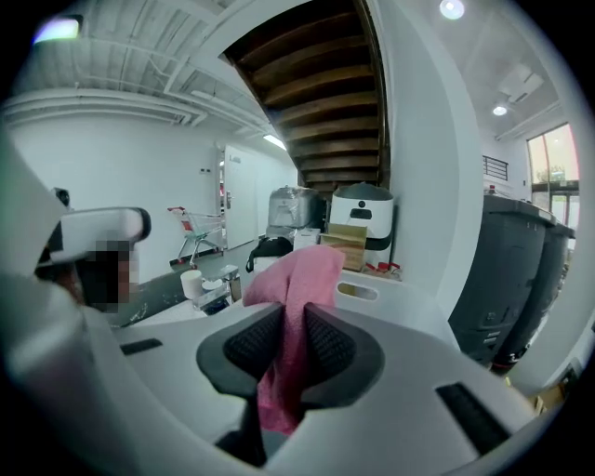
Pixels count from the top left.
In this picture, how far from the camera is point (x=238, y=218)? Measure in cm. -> 274.2 cm
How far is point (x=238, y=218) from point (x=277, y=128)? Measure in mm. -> 1855 mm
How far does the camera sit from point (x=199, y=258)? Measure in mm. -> 2079 mm
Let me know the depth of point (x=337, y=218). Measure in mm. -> 1125 mm
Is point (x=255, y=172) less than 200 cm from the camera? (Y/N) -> N
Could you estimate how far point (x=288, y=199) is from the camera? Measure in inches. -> 55.2 in
